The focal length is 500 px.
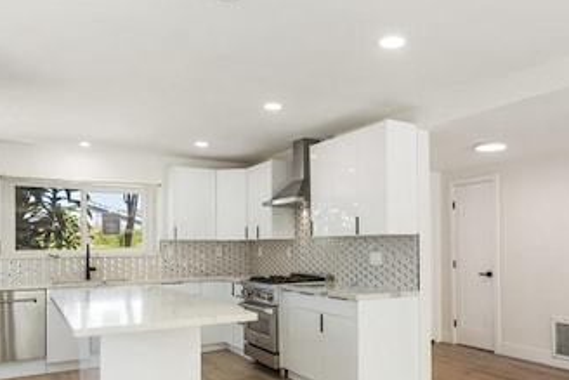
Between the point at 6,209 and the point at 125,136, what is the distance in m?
1.66

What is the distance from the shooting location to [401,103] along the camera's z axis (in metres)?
4.03

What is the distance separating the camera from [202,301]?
3879 millimetres

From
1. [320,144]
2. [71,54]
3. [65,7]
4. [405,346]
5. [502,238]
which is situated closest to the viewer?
[65,7]

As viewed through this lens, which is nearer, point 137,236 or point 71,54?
point 71,54

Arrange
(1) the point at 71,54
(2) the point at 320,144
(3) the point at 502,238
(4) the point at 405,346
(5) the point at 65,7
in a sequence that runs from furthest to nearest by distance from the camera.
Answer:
1. (3) the point at 502,238
2. (2) the point at 320,144
3. (4) the point at 405,346
4. (1) the point at 71,54
5. (5) the point at 65,7

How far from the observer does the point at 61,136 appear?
541 cm

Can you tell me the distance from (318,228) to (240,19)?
2.38 metres

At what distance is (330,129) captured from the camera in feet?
16.4

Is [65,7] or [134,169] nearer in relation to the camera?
[65,7]

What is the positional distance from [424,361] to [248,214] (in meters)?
2.96

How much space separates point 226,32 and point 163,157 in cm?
386

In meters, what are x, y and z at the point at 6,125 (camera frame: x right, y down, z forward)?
(-2.55, -0.56, 5.00)

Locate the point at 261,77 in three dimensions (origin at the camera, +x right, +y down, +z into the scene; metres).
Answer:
(-0.14, -0.74, 3.50)

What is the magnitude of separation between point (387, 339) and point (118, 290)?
2610 millimetres

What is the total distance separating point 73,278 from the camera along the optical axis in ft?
19.2

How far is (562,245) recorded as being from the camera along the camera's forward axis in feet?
16.3

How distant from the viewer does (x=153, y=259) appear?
6.36m

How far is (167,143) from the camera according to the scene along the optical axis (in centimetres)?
571

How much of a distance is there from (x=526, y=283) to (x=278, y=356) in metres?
2.88

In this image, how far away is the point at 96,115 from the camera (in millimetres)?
4564

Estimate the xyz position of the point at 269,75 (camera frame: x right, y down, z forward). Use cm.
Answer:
(-8, -74, 347)
